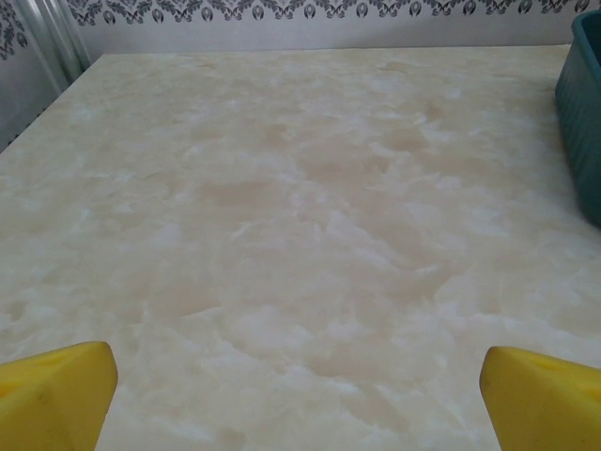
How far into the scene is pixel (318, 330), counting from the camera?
Approximately 19 centimetres.
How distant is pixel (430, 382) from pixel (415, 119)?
Approximately 24 centimetres.
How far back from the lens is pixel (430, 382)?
Approximately 17 centimetres.
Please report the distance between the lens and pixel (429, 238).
Approximately 23 centimetres.
